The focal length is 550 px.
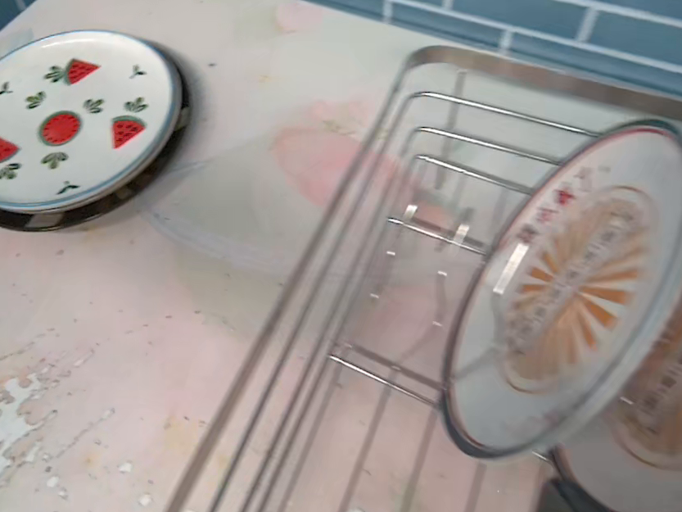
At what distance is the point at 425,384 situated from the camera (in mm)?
387

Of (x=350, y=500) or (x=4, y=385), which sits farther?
(x=4, y=385)

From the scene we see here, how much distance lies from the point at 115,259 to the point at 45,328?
2.80 inches

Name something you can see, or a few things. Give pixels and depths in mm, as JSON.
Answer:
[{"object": "watermelon plate", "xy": [61, 122], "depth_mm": 465}]

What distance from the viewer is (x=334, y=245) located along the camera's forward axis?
0.438m

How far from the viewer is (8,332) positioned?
39.9 centimetres

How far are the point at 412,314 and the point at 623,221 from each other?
0.539 feet

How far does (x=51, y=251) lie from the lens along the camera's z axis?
433 millimetres

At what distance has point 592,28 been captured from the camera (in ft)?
1.700

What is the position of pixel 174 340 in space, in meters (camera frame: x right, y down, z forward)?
(-0.123, 0.057, 0.397)

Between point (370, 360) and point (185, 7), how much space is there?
0.435 m

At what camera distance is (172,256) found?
0.432 metres

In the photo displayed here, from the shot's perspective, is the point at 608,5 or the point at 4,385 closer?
the point at 4,385

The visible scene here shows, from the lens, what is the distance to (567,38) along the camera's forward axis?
536 millimetres

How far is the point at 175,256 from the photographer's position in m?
0.431

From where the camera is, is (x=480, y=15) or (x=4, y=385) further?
(x=480, y=15)

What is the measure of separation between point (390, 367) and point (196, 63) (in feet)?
1.147

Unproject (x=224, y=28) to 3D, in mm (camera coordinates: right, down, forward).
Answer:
(-128, -233, 572)
